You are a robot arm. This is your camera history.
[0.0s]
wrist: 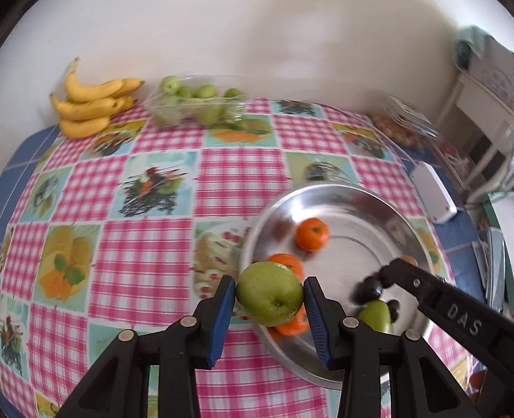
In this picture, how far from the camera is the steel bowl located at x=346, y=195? About 260 millimeters
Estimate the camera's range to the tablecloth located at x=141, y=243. About 219 millimeters
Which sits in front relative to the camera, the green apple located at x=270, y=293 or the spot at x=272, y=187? The green apple located at x=270, y=293
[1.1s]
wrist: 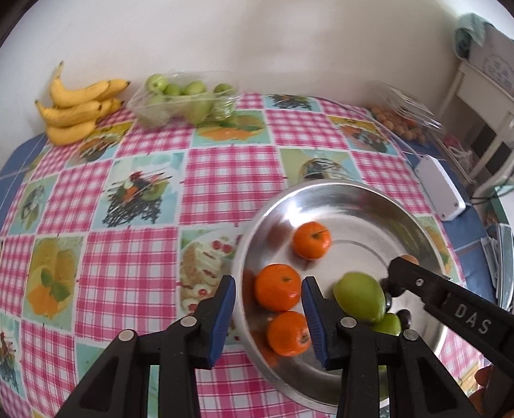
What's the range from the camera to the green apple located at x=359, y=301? About 152 millimeters
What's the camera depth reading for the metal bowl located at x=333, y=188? About 227 millimeters
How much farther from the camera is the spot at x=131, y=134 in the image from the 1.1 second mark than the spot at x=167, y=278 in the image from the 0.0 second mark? 110 millimeters
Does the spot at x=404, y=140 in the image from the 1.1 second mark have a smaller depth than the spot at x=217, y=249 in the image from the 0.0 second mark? No
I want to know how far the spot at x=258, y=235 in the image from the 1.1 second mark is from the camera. About 188 millimeters
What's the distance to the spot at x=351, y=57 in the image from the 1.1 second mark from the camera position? About 358 millimeters
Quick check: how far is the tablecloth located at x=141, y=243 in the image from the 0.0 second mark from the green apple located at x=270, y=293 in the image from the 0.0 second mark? About 183 millimeters
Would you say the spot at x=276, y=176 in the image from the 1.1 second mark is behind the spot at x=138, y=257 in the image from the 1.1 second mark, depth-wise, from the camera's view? Yes
